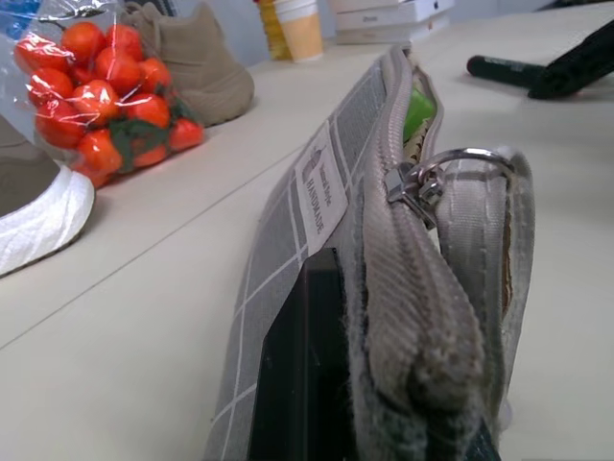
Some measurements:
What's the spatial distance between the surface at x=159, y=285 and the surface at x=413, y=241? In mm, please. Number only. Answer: 189
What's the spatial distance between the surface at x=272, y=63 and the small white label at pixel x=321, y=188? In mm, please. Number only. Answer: 645
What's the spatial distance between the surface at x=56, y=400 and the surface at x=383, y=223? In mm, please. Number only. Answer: 176
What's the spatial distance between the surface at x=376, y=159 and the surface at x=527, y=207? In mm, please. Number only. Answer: 30
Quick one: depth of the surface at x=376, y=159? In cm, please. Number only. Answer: 8.1
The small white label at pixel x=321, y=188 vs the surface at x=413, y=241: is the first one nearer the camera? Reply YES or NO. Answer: NO
